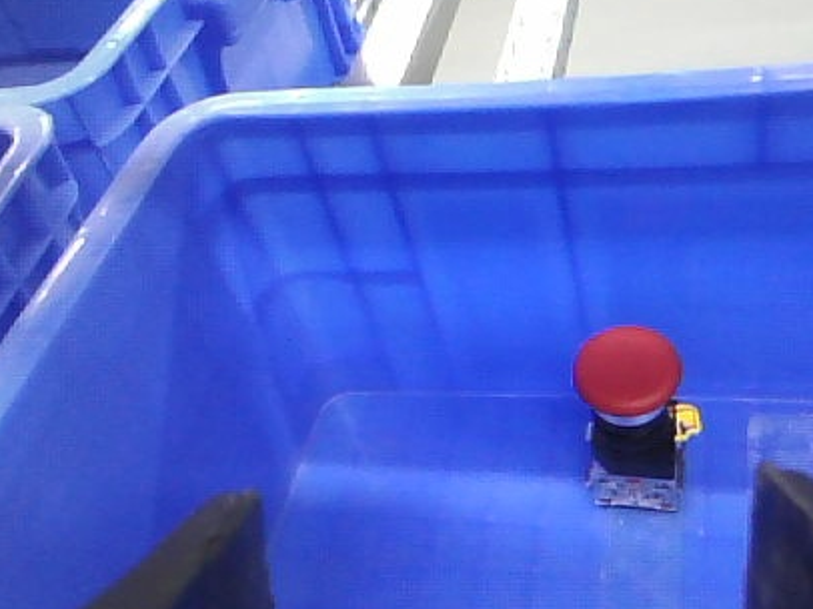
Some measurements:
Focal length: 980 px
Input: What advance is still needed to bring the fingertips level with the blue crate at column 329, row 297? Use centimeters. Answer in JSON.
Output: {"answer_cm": 28}
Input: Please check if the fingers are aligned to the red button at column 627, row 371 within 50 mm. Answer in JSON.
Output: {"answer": false}
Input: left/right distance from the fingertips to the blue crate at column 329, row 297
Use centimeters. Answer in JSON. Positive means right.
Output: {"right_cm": -7}
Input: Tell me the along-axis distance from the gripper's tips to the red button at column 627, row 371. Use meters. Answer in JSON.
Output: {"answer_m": 0.21}
